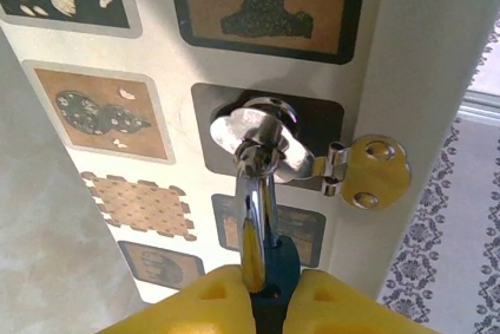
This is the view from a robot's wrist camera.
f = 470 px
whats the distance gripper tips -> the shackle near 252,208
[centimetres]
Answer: The shackle near 252,208 is 2.3 cm away.
